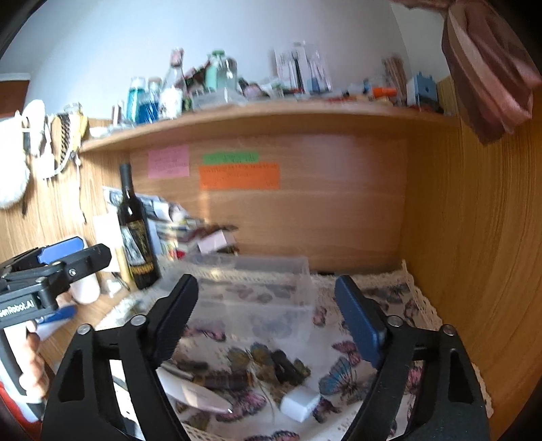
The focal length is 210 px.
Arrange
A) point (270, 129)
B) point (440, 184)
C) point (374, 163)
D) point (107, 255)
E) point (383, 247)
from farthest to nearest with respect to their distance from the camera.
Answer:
1. point (383, 247)
2. point (374, 163)
3. point (270, 129)
4. point (440, 184)
5. point (107, 255)

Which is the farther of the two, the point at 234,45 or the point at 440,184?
the point at 234,45

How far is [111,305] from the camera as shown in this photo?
1.117ft

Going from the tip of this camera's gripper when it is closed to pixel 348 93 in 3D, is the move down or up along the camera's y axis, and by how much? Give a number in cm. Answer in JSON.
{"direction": "up", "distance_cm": 21.7}

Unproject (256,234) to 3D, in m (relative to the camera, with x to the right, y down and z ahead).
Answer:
(-0.026, 0.024, 0.523)

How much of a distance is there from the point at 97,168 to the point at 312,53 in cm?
59.8

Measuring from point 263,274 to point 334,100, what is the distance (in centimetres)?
37.1

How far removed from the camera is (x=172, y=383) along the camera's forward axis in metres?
0.181

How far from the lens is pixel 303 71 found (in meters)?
0.356

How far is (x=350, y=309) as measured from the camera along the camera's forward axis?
0.282 ft

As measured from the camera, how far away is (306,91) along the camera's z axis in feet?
1.223

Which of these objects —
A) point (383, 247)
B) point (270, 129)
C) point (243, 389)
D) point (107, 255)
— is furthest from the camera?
point (383, 247)

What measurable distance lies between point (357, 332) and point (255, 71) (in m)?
0.556

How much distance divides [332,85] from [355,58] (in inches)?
4.53

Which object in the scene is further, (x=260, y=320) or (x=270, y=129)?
(x=270, y=129)

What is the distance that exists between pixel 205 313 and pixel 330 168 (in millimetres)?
386

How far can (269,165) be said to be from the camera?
0.469 meters

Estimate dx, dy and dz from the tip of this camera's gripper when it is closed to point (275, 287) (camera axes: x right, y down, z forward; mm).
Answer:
(18, 97, 304)

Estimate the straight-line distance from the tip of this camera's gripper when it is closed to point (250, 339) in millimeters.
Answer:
216

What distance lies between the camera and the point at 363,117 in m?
0.243

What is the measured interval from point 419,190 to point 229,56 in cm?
56.6

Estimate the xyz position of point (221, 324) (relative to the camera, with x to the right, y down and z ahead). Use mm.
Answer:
(-71, 155, 295)

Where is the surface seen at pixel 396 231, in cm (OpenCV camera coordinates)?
(32.1, 1.5, 44.5)

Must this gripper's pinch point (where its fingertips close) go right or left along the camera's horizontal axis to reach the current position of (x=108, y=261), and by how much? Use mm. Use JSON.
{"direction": "left", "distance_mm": 119}

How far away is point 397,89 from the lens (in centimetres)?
28.7

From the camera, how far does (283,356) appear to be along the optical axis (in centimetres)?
23.7

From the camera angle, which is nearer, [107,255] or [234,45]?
[107,255]
